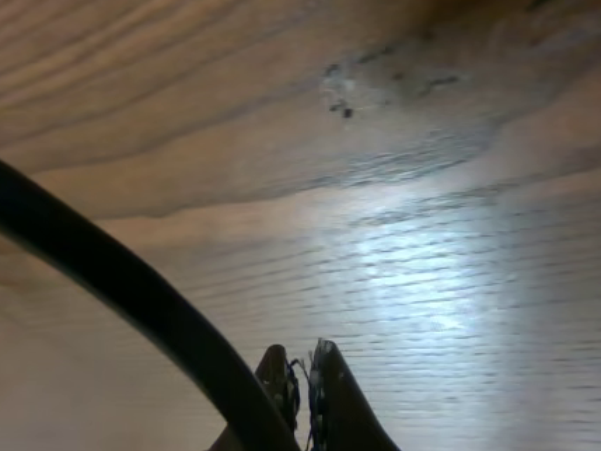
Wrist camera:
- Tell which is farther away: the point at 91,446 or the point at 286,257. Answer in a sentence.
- The point at 91,446 sits farther back.
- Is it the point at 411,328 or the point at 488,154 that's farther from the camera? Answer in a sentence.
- The point at 411,328 is farther.
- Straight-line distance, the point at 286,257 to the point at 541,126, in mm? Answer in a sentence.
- They're about 91 millimetres apart.
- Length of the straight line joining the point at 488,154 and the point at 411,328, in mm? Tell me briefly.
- 70 millimetres or so.
